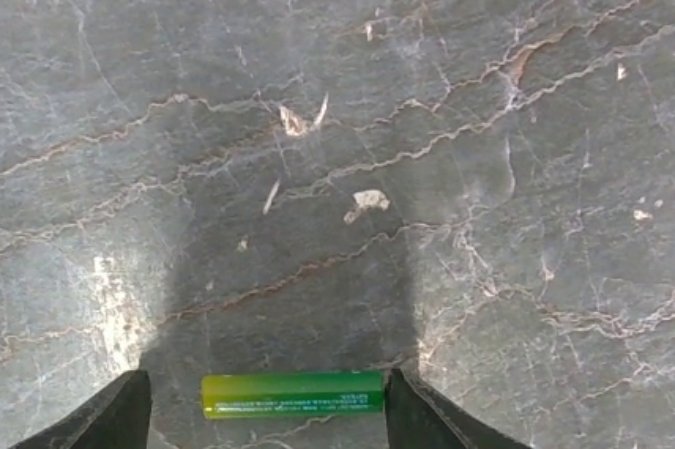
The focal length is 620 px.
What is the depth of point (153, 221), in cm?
14.7
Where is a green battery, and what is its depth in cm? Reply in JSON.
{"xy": [262, 394], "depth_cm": 15.0}
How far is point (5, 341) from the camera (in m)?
0.153
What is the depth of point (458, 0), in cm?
13.7
